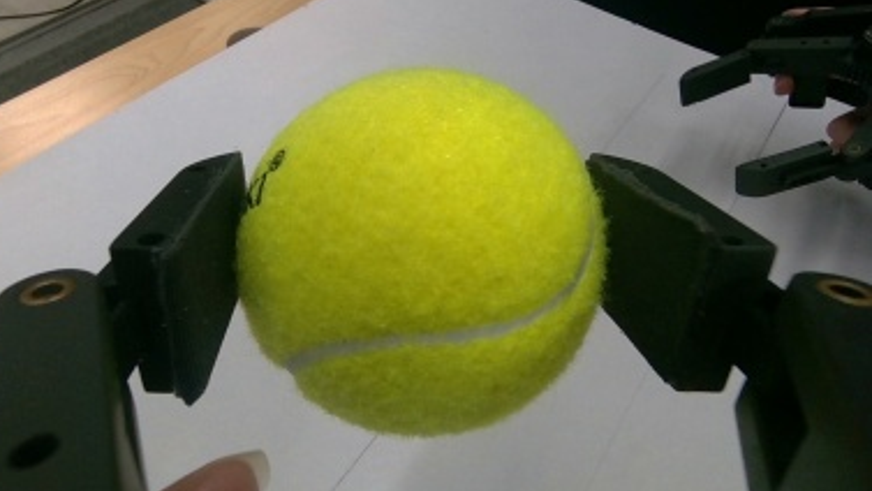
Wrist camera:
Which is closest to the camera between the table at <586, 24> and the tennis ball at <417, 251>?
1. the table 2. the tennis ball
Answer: 2.
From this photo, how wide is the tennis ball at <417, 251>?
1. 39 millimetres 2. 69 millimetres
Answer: 2.
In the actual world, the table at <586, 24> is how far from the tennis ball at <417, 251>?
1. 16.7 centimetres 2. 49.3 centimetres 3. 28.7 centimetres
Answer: 2.
